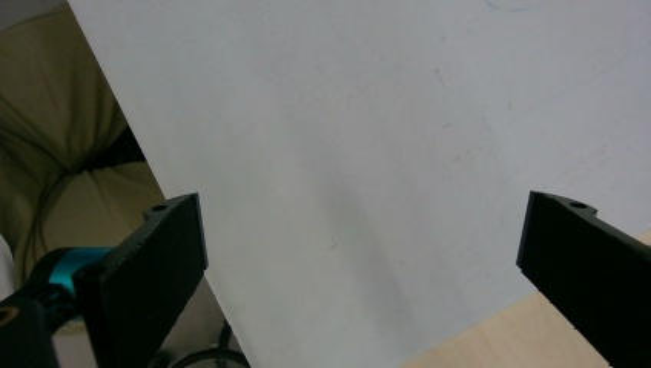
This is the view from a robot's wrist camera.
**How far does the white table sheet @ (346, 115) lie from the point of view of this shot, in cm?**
The distance between the lens and the white table sheet @ (346, 115) is 27 centimetres.

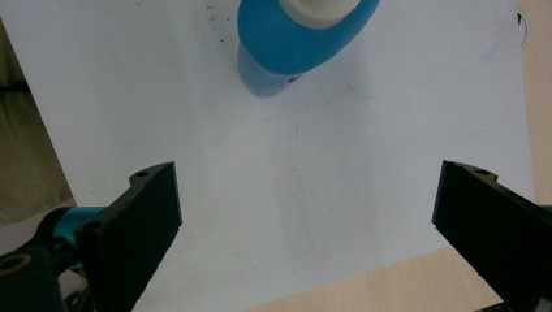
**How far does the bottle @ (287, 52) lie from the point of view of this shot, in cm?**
The distance between the lens and the bottle @ (287, 52) is 13 centimetres.

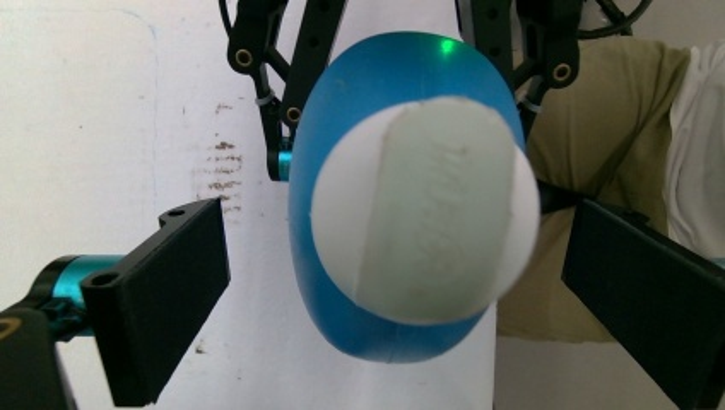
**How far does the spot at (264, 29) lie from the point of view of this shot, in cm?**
The distance between the lens and the spot at (264, 29) is 12 centimetres.

